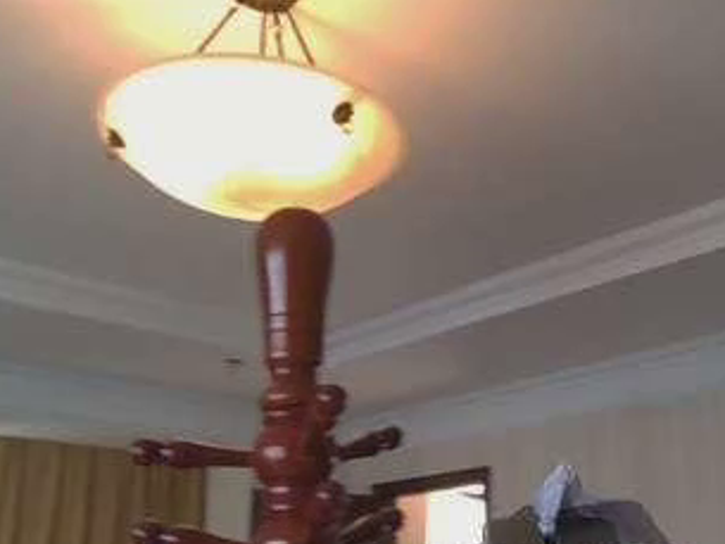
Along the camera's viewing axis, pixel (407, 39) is 2.18 m out.
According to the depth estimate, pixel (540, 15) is 2.06 m from the camera.
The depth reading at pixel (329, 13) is 2.11 m.
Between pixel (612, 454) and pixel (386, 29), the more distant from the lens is pixel (612, 454).
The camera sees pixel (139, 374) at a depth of 4.72 m.
